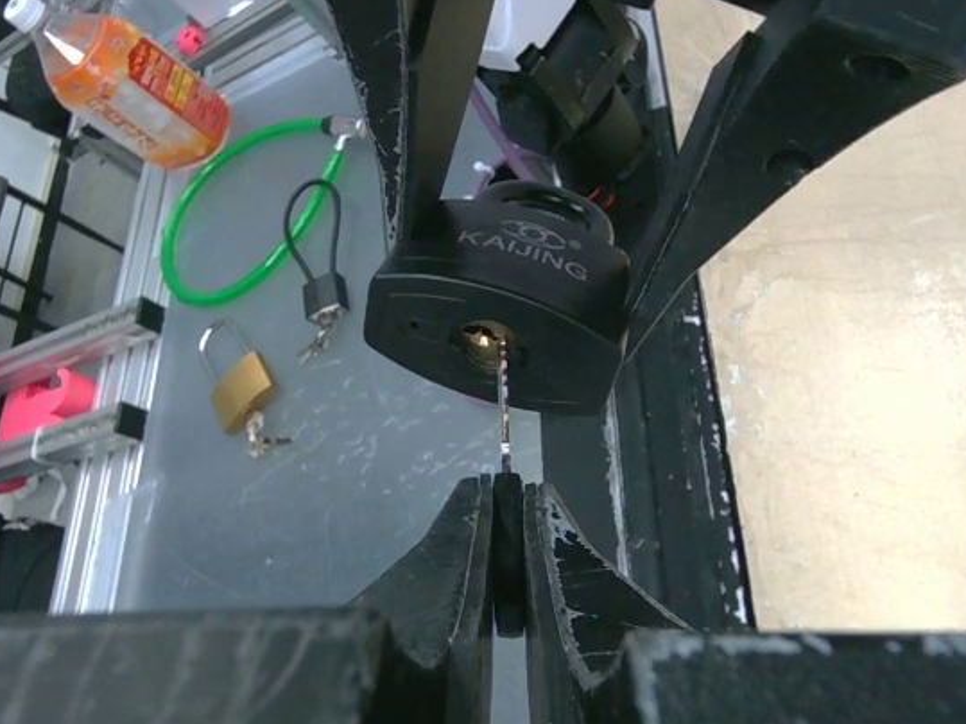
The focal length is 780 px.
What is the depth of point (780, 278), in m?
0.457
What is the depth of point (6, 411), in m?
0.816
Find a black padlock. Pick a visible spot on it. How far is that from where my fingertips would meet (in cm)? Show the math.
Where the fingertips would meet: at (513, 503), depth ≈ 14.8 cm
Black padlock: at (506, 269), depth ≈ 17.0 cm
Forward = object depth - fingertip depth = 17.0 - 14.8 = 2.2 cm
Right of the fingertips ≈ -0.2 cm
Down from the fingertips ≈ -4.7 cm
Straight-line distance = √(forward² + right² + down²) = √(2.2² + (-0.2)² + (-4.7)²) = 5.2 cm
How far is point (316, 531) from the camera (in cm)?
55.1
